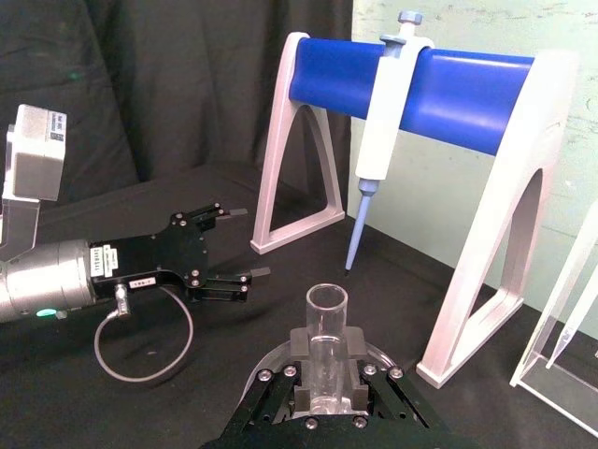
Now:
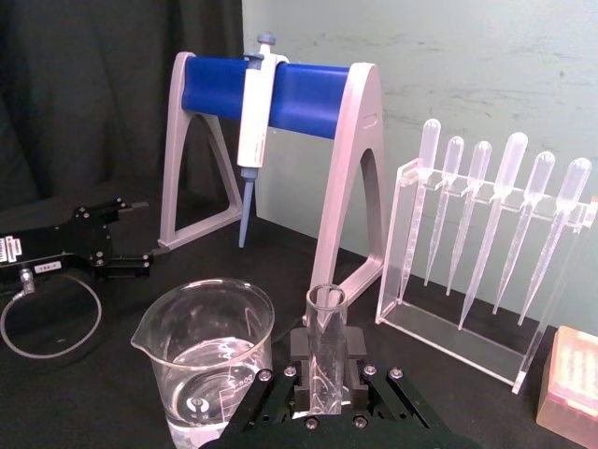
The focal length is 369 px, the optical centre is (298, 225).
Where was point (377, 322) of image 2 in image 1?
[513, 384]
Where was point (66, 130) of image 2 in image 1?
[166, 113]
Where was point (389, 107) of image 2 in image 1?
hidden
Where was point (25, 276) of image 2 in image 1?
[120, 293]
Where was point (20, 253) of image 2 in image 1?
[116, 266]
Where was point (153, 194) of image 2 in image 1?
[246, 183]
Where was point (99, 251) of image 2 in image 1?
[195, 269]
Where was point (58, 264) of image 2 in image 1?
[152, 280]
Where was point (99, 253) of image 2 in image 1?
[195, 272]
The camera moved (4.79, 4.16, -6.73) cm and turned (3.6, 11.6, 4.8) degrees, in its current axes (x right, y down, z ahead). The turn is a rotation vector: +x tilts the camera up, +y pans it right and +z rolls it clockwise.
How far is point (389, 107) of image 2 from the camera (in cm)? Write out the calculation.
In image 1: hidden, so can't triangulate
Depth: about 74.7 cm
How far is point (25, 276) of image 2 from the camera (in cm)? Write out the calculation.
In image 1: (120, 293)
Lens distortion: small
With the camera's turn undone = (120, 293) rotated by (-3.6, -11.6, -4.8) degrees = (21, 348)
Parallax in y = 348 - 276 = 72 px
Pixels from centre = 348 - 225 = 123 px
Depth = (focal length * move down - pixels from centre * move ahead) / parallax = (369 * 4.16 - 123 * (-6.73)) / 72 = (1535.04 - (-827.79)) / 72 = 2362.83 / 72 = 32.8 cm
